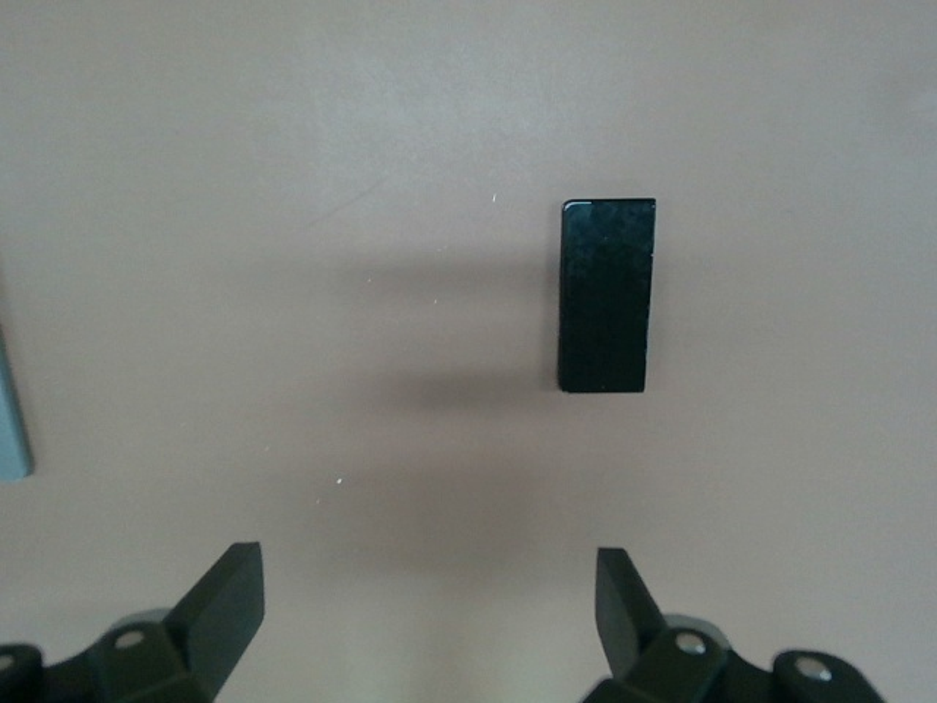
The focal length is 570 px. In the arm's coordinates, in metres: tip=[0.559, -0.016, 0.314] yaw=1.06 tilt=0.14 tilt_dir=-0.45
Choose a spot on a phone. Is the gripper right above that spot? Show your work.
Phone: pixel (606, 248)
Spot straight below the gripper: (451, 328)
Gap right in the image ≈ 0.122 m
Gap up in the image ≈ 0.065 m
Image right, in the arm's axes = (cos(yaw), sin(yaw)) = (cos(1.06), sin(1.06)) = (0.489, 0.872)
Image up, in the arm's axes = (-sin(yaw), cos(yaw)) = (-0.872, 0.489)
Move = gap right × image right + gap up × image up = 0.122 × (0.489, 0.872) + 0.065 × (-0.872, 0.489) = (0.003, 0.138) m
Goal = tip + move = (0.559, -0.016) + (0.003, 0.138) = (0.562, 0.122) m
Distance to move = √(0.003² + 0.138²) = 0.138 m
Lined up (within 0.02 m)? 0.138 ≥ 0.02, so no
